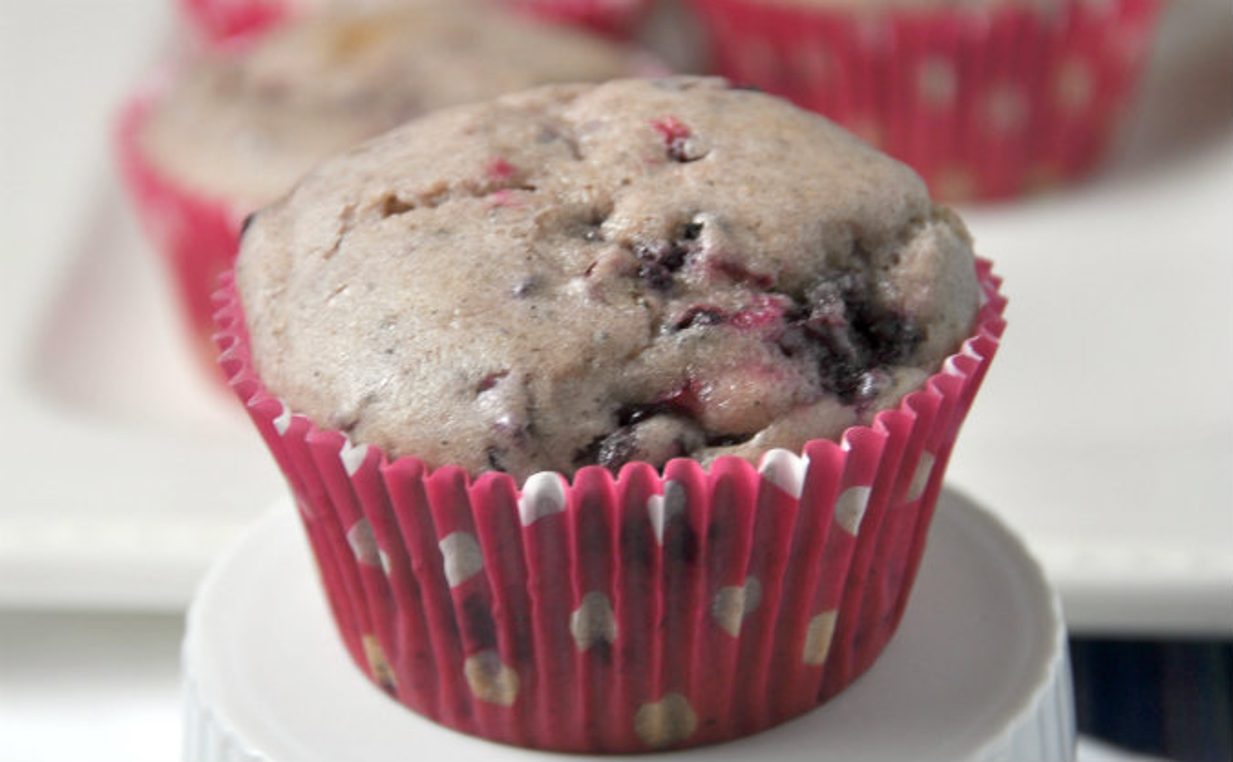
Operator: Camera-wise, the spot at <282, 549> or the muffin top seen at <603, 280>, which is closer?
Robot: muffin top seen at <603, 280>
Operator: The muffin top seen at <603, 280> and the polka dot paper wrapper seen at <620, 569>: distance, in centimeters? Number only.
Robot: 2.6
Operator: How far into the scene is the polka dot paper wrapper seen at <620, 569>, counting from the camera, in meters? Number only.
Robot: 0.214
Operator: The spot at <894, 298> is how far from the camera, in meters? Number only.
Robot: 0.220
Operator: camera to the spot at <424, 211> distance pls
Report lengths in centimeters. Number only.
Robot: 22.3
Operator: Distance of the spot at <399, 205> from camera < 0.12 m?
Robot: No.
